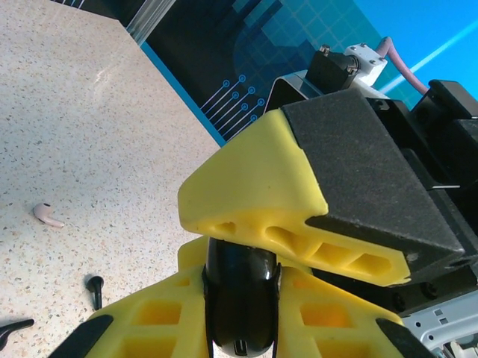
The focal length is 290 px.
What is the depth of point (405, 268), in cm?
7.1
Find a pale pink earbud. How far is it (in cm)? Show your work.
Location: (42, 210)
Opposite edges: (38, 204), (55, 227)
Size in the image = sqrt((55 - 38)^2 + (227 - 204)^2) = 29 px
True size: about 2.8 cm
Depth = focal length * true size / size in the image = 290 * 2.8 / 29 = 28.0 cm
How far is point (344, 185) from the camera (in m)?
0.068
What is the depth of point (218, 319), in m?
0.078
